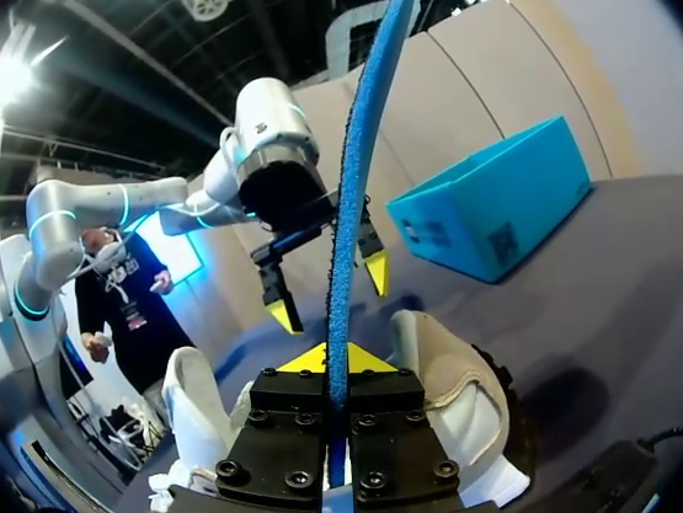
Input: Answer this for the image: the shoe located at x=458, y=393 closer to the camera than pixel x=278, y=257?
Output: Yes
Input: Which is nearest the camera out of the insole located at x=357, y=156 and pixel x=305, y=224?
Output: The insole located at x=357, y=156
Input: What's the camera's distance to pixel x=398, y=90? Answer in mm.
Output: 1585 mm
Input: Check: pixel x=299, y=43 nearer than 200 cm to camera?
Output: No
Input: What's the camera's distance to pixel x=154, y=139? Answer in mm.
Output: 3885 mm
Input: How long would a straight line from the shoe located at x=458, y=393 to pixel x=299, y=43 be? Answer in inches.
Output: 215.2 in
